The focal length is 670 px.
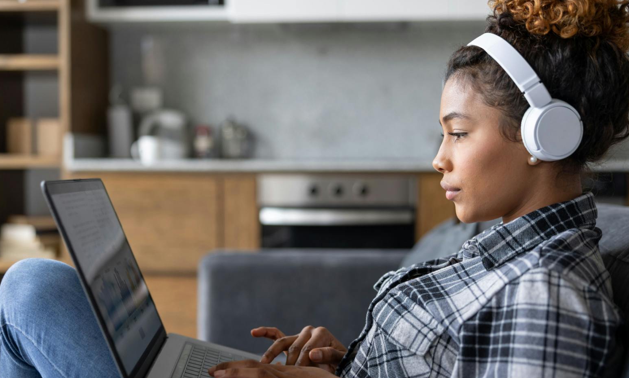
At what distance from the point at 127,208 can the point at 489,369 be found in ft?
7.36

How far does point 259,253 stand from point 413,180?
38.8 inches

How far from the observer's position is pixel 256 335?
104 cm

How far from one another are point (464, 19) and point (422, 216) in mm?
887

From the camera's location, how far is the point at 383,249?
274 cm

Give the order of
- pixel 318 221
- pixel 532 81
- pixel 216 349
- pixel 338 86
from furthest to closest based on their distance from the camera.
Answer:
1. pixel 338 86
2. pixel 318 221
3. pixel 216 349
4. pixel 532 81

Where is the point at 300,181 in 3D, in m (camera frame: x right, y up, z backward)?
(-0.05, 0.03, -2.66)

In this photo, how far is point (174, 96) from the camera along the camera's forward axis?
337 centimetres

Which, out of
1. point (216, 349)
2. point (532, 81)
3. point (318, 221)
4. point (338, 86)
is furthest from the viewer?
point (338, 86)

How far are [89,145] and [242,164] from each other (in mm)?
786

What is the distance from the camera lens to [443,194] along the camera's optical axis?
2.60m

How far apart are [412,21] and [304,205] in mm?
957

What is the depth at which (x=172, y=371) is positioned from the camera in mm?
857

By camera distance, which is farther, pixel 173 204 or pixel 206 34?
pixel 206 34

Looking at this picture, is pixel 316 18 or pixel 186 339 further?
pixel 316 18

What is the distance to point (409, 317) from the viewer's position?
2.76 ft

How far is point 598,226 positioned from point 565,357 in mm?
545

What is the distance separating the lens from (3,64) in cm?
279

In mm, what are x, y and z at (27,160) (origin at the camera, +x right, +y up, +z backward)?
(-1199, 120, -2809)

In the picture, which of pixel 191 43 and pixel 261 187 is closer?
pixel 261 187

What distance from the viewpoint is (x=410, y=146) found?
130 inches

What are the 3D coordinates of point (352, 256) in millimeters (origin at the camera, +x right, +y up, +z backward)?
(103, -180, -1799)

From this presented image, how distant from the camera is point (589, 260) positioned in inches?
29.7
